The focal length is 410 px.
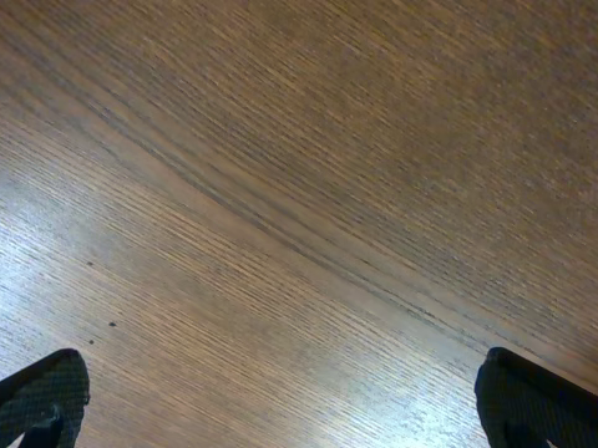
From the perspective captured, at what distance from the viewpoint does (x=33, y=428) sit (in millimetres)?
75

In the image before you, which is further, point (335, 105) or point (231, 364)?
point (231, 364)

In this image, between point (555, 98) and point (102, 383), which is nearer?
point (555, 98)

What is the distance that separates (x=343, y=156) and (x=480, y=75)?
6.0cm

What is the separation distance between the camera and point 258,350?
0.650 ft

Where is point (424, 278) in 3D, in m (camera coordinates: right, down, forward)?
(0.056, 0.024, 0.182)

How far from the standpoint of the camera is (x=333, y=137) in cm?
16.7

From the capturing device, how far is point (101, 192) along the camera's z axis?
0.18m

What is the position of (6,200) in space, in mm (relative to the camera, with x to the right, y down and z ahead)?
(-136, -11, 184)

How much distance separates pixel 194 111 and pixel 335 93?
58mm

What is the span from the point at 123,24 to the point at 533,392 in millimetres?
180

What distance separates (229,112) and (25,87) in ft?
0.29

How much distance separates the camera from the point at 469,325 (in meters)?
0.19

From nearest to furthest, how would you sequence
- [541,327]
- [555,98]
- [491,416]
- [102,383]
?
[491,416] < [555,98] < [541,327] < [102,383]

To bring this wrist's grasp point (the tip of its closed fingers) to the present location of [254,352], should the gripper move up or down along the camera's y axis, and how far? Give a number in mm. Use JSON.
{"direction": "down", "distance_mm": 30}

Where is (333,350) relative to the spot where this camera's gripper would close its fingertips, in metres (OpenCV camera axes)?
(0.020, 0.027, 0.100)

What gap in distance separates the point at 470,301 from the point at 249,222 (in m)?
0.11

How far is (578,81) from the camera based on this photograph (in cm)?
15.5

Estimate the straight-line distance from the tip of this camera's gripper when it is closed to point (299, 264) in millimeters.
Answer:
90

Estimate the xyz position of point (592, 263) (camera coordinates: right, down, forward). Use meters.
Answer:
(0.126, 0.017, 0.175)

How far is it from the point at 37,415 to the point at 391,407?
0.555ft

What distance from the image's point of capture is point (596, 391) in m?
0.19

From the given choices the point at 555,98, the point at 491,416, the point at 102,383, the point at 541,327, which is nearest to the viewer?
the point at 491,416

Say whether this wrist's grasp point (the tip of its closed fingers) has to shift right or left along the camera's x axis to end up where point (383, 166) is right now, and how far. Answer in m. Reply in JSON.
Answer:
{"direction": "right", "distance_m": 0.038}

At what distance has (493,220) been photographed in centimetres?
17.2

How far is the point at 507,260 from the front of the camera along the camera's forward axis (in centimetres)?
17.7

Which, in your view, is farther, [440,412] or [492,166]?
[440,412]
